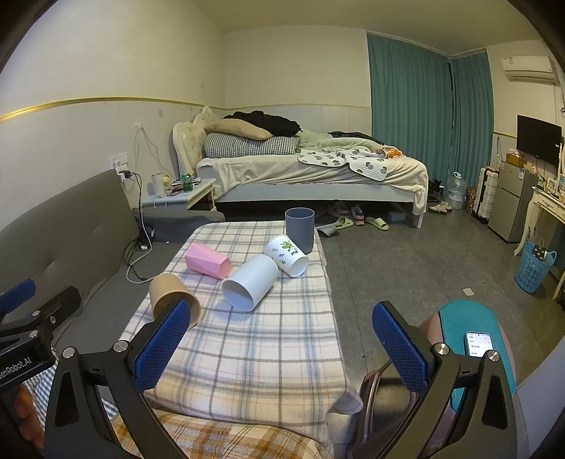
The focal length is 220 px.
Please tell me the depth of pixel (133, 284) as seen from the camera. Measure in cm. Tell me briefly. 73.1cm from the camera.
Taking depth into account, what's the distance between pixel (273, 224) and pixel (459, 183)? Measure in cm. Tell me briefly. About 271.8cm apart.
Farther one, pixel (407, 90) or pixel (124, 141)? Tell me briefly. Looks like pixel (407, 90).
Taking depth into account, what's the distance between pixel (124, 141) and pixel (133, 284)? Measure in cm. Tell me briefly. About 89.2cm.
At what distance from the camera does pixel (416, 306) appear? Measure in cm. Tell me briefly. Approximately 95.0cm.
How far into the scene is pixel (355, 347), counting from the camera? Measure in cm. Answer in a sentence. It's roughly 79.8cm from the lens.
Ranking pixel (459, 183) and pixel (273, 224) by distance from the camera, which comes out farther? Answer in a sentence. The more distant is pixel (459, 183).
